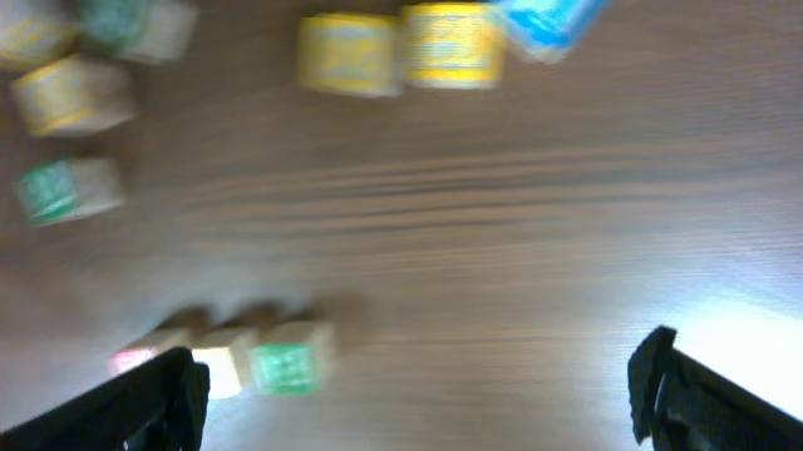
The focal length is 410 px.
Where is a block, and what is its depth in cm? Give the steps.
Position in the image: (294, 358)
Opposite edges: (293, 322), (293, 393)
Apparent size = 393 - 322 = 71 px
True size: about 4.1 cm
Distance = focal length * true size / apparent size = 410 * 4.1 / 71 = 23.7 cm
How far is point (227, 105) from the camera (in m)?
0.24
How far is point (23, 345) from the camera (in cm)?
31.1
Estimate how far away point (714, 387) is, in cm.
6.6
